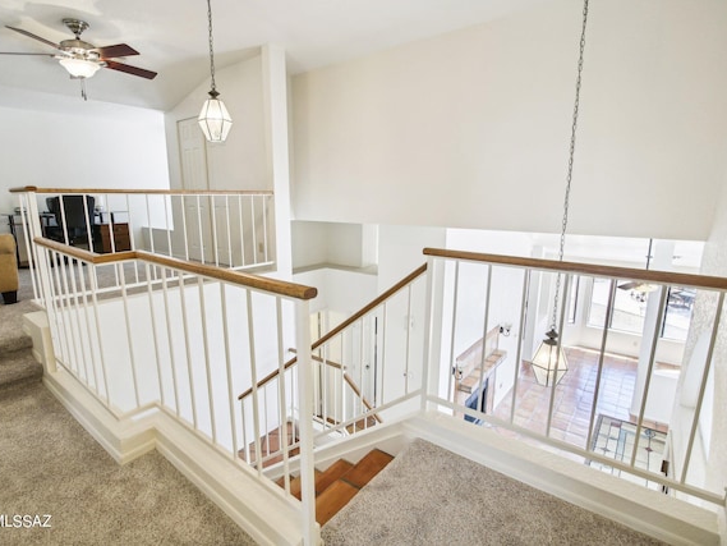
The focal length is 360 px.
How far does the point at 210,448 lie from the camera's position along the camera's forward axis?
5.52 feet

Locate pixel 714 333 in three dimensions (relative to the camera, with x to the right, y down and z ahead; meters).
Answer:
(1.18, 0.20, 1.28)

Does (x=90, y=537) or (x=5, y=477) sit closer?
(x=90, y=537)

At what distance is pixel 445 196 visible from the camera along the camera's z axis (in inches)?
149

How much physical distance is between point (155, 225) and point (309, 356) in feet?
24.9

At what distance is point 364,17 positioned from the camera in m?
3.34

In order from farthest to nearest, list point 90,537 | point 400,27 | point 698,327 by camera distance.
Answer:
point 400,27 > point 698,327 > point 90,537

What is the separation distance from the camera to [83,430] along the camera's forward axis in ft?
6.53

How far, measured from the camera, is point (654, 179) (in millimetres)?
2856

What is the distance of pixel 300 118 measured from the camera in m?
4.79

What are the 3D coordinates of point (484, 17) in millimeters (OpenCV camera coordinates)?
(1066, -2262, 3270)

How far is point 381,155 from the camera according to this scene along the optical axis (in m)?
4.14

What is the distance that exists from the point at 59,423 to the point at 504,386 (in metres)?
7.13

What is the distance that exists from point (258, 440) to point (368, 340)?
5103mm

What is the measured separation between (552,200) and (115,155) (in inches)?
281

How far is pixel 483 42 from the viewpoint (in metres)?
3.37

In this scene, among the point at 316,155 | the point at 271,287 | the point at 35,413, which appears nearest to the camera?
the point at 271,287

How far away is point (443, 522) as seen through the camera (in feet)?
4.87

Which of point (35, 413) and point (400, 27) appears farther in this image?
point (400, 27)

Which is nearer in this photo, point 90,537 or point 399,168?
point 90,537

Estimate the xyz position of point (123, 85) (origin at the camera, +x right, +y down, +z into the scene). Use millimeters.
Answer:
(-3096, -2416, 4555)

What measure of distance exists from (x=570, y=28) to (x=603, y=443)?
5.80 metres

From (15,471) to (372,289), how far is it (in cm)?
460
